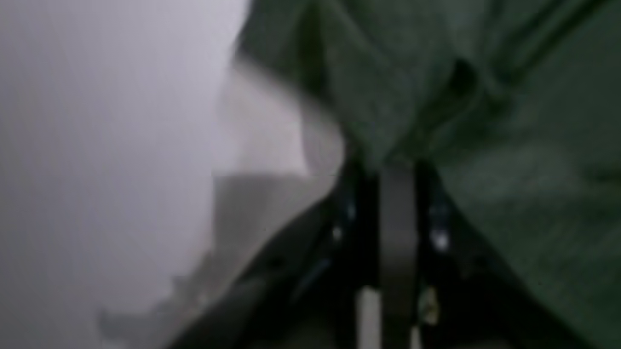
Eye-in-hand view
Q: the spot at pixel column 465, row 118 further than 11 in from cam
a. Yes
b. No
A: b
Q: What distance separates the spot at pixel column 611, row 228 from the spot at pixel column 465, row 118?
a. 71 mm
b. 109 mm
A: a
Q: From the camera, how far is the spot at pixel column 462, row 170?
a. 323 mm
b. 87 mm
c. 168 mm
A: c
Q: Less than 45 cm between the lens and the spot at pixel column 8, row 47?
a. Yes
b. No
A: a
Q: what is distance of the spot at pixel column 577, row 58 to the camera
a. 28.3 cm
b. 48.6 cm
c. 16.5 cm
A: c
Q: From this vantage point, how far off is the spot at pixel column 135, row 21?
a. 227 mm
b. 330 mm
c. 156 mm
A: a
